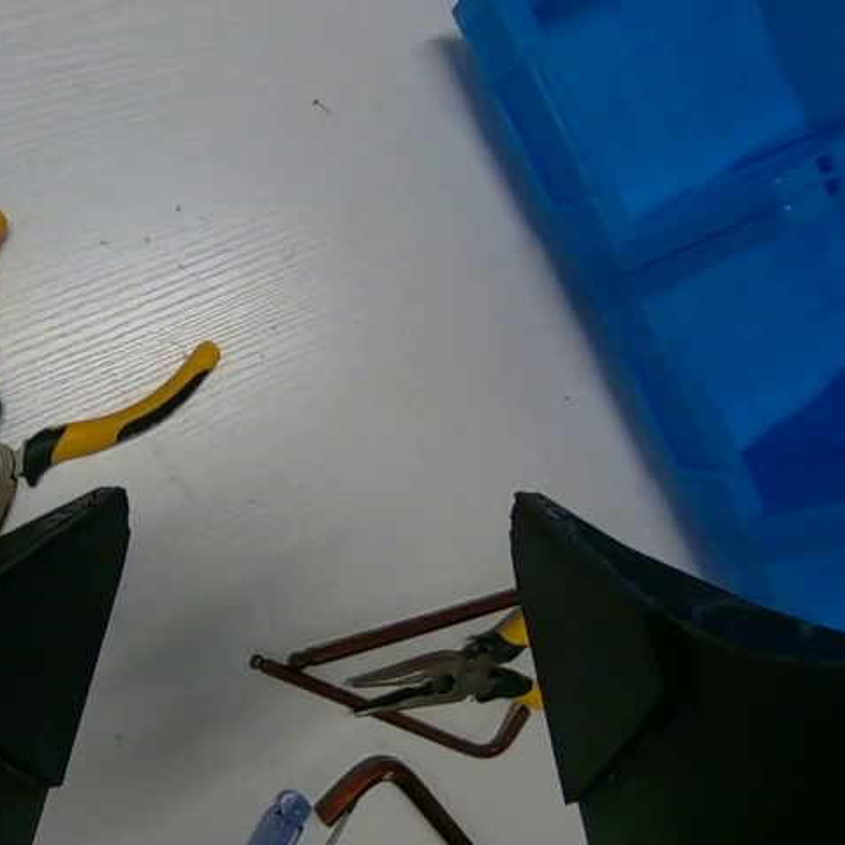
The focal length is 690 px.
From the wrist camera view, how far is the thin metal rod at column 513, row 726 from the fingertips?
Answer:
~26.8 cm.
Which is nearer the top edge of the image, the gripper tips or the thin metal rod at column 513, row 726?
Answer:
The gripper tips.
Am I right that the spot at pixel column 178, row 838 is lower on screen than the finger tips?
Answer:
Yes.
